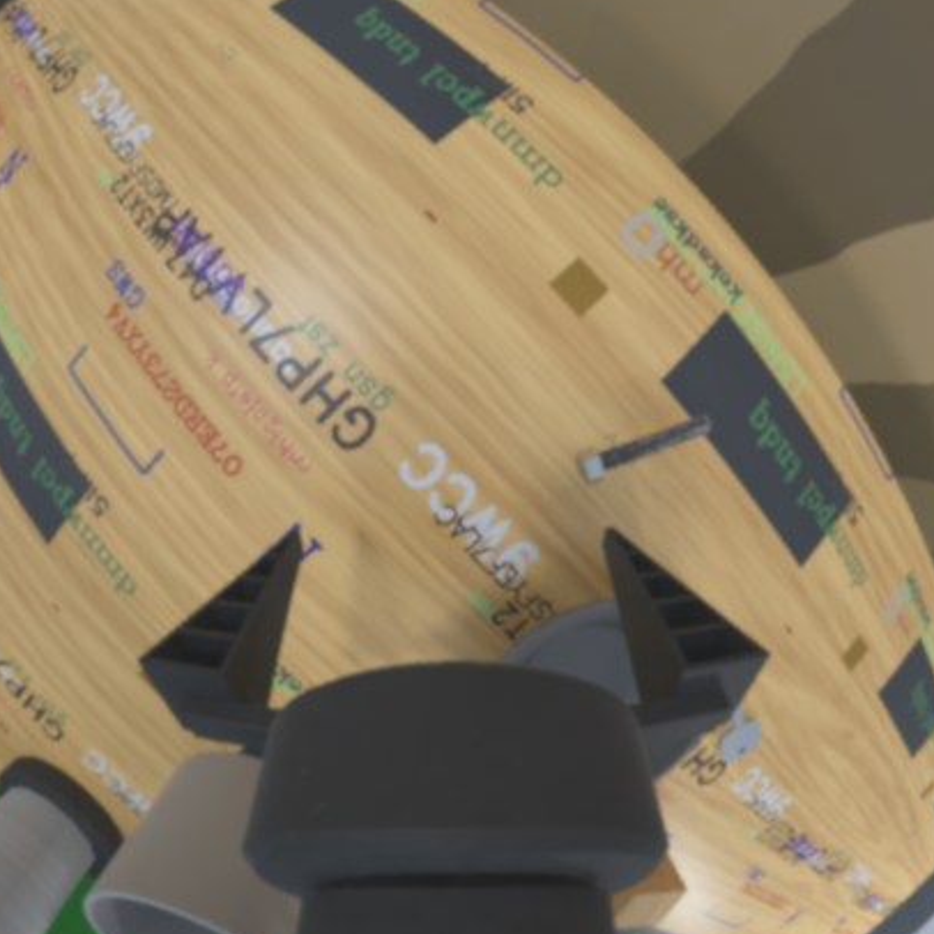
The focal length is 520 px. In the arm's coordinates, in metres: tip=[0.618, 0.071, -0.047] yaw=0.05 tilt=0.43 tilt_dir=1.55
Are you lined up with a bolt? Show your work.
Bolt: at (636, 449)
Going straight down, the gripper lands at: (448, 510)
Error right in the image ≈ 0.071 m
Error up in the image ≈ 0.022 m
Image right, in the arm's axes = (cos(yaw), sin(yaw)) = (cos(0.05), sin(0.05)) = (0.999, 0.050)
Image up, in the arm's axes = (-sin(yaw), cos(yaw)) = (-0.050, 0.999)
Move = error right × image right + error up × image up = 0.071 × (0.999, 0.050) + 0.022 × (-0.050, 0.999) = (0.070, 0.026) m
Goal = tip + move = (0.618, 0.071) + (0.070, 0.026) = (0.688, 0.097) m
Distance to move = √(0.070² + 0.026²) = 0.075 m
Lined up (within 0.02 m)? 0.075 ≥ 0.02, so no
